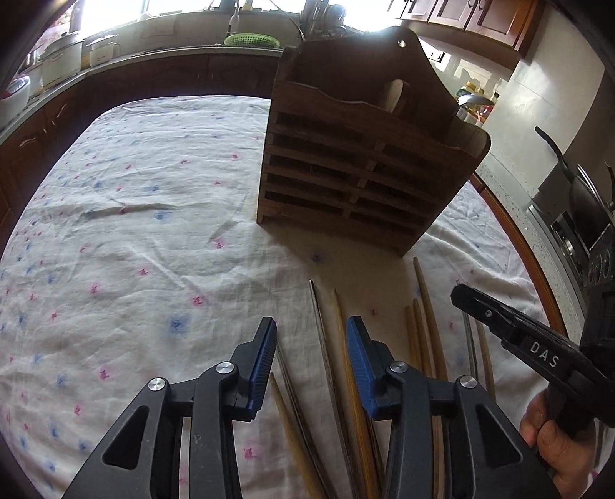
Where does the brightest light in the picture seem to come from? The brightest light comes from the windows at the top, which look washed out.
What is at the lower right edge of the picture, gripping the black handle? It is a person's hand.
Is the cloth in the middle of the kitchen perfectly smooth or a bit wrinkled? The cloth is a bit wrinkled.
Could you estimate how far pixel <495, 276> is from the camera? A rough figure will do. Don't use digits. Ten inches
